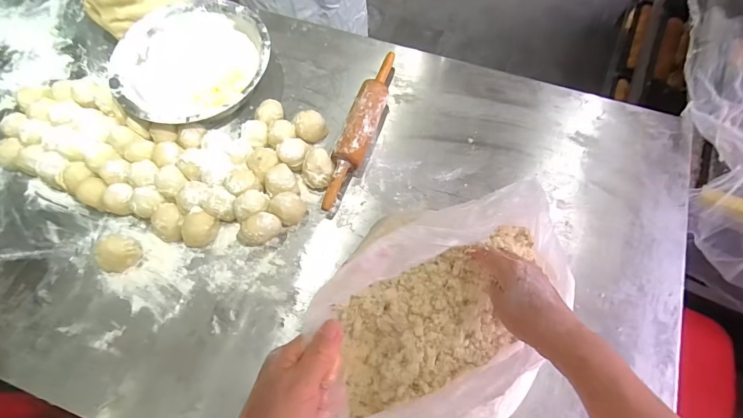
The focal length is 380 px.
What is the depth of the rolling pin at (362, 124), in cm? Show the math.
Edge pixels: (393, 52), (327, 212)
Real span ≈ 31.0 cm
Apparent span = √((393 − 327)² + (212 − 52)²) = 173 px
Depth = focal length × real span / apparent span = 380 × 31.0 / 173 = 68.1 cm
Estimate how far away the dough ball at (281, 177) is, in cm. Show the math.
Edge pixels: (263, 180), (297, 180)
Real span ≈ 5.6 cm
Apparent span = 297 − 263 = 34 px
Depth = focal length × real span / apparent span = 380 × 5.6 / 34 = 62.6 cm
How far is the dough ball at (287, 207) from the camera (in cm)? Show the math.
Edge pixels: (274, 196), (301, 221)
Real span ≈ 6.1 cm
Apparent span = √((301 − 274)² + (221 − 196)²) = 37 px
Depth = focal length × real span / apparent span = 380 × 6.1 / 37 = 62.6 cm
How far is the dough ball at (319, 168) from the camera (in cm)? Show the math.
Edge pixels: (317, 146), (317, 190)
Real span ≈ 7.4 cm
Apparent span = 190 − 146 = 44 px
Depth = focal length × real span / apparent span = 380 × 7.4 / 44 = 63.9 cm
